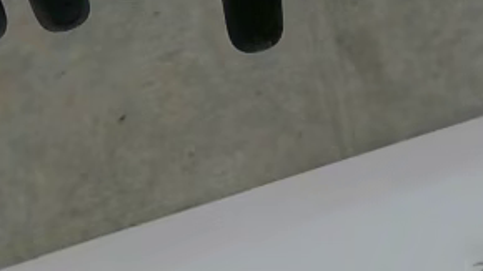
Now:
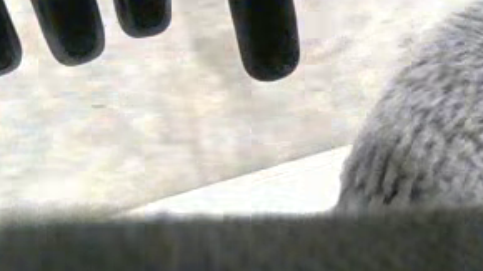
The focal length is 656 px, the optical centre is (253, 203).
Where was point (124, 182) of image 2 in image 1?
[278, 155]
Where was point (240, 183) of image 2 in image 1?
[376, 157]
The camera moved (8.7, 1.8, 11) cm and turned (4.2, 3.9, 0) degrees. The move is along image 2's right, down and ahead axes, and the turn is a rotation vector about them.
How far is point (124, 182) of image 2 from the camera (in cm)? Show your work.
In image 1: (278, 155)
Lens distortion: small
Corrected for the turn = (278, 155) rotated by (-4.2, -3.9, 0) degrees = (233, 203)
Shift in x = 233 - 124 = 109 px
Pixels from centre = 233 - 253 = -20 px
Depth = (focal length · move right - pixels from centre · move ahead) / shift = (656 · 8.7 - (-20) · 11) / 109 = (5707.2 - (-220)) / 109 = 5927.2 / 109 = 54.4 cm
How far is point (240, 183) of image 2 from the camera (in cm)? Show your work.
In image 1: (376, 157)
Lens distortion: small
Corrected for the turn = (376, 157) rotated by (-4.2, -3.9, 0) degrees = (330, 205)
Shift in x = 330 - 240 = 90 px
Pixels from centre = 330 - 253 = 77 px
Depth = (focal length · move right - pixels from centre · move ahead) / shift = (656 · 8.7 - 77 · 11) / 90 = (5707.2 - 847) / 90 = 4860.2 / 90 = 54.0 cm
